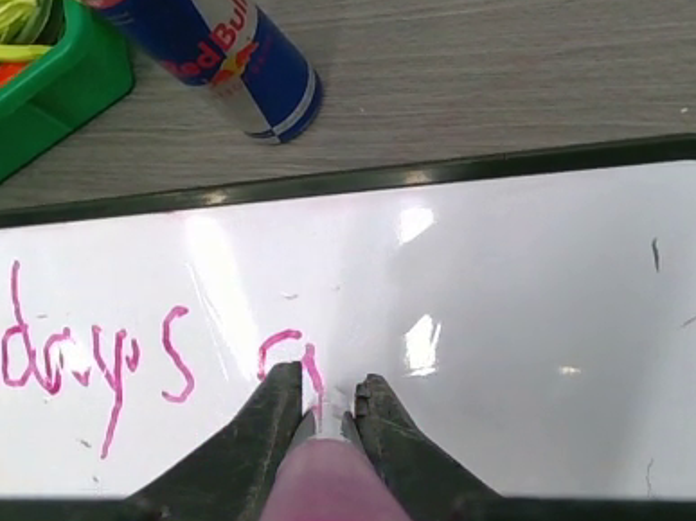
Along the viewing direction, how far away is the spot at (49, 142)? 18.7in.
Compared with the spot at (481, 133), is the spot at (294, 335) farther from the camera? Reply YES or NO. NO.
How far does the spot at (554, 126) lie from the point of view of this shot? 12.5in.
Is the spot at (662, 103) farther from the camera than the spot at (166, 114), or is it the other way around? The spot at (166, 114).
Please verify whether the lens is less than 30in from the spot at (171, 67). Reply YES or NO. YES.
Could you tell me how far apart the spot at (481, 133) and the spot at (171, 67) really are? 5.7in.
